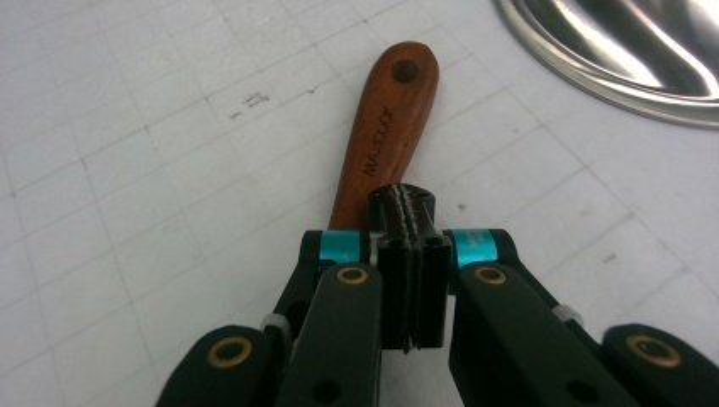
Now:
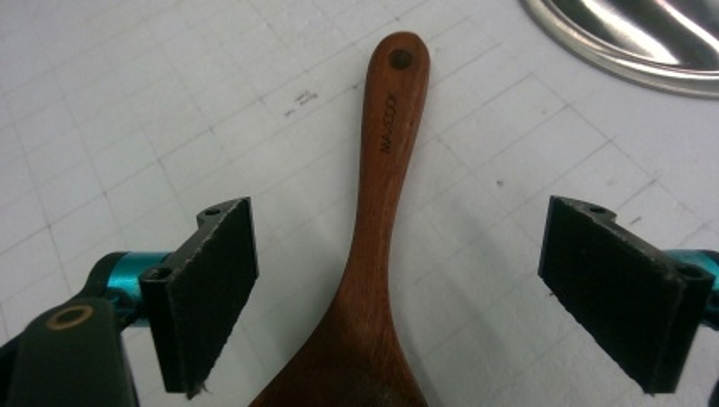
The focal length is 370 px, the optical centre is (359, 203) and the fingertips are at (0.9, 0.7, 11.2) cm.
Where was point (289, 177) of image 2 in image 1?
[225, 187]
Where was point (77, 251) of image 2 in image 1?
out of view
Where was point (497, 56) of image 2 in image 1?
[469, 67]
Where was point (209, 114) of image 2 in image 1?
[146, 111]
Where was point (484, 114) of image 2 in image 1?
[450, 129]
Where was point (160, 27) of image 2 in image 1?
[106, 14]
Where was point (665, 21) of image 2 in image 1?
[649, 40]
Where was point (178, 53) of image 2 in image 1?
[122, 42]
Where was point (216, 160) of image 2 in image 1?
[147, 163]
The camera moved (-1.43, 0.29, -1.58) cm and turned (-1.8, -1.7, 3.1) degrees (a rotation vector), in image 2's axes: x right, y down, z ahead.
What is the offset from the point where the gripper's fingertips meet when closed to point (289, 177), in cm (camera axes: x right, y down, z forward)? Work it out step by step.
Match in image 1: (225, 187)
Lens distortion: small
Without the rotation = (225, 187) rotated by (1.8, 1.7, -3.1) degrees = (236, 182)
Shift in x = 236 - 289 = -53 px
Pixels from centre = 236 - 359 = -123 px
Depth = (focal length * move right - pixels from centre * move ahead) / shift = (370 * (-1.43) - (-123) * (-1.58)) / (-53) = (-529.1 - 194.34) / (-53) = -723.44 / (-53) = 13.6 cm
Right of the camera = (x - centre x) * depth / focal length = (289 - 359) * 13.6 / 370 = -2.6 cm
Down from the camera = (y - centre y) * depth / focal length = (177 - 203) * 13.6 / 370 = -1.0 cm
From the fingertips = (right, down, depth) - fingertips = (-2.6, -1.0, 13.6) - (0.9, 0.7, 11.2) = (-3.5, -1.7, 2.4) cm
Would the fingertips close on that exact spot? no
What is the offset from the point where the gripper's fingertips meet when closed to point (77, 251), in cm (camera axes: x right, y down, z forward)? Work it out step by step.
Match in image 1: out of view, so can't triangulate
Depth ~ 13.6 cm
Right of the camera = (x - centre x) * depth / focal length = (77 - 359) * 13.6 / 370 = -10.4 cm
Down from the camera = (y - centre y) * depth / focal length = (251 - 203) * 13.6 / 370 = 1.8 cm
From the fingertips = (right, down, depth) - fingertips = (-10.4, 1.8, 13.6) - (0.9, 0.7, 11.2) = (-11.3, 1.1, 2.4) cm
Would the fingertips close on that exact spot? no
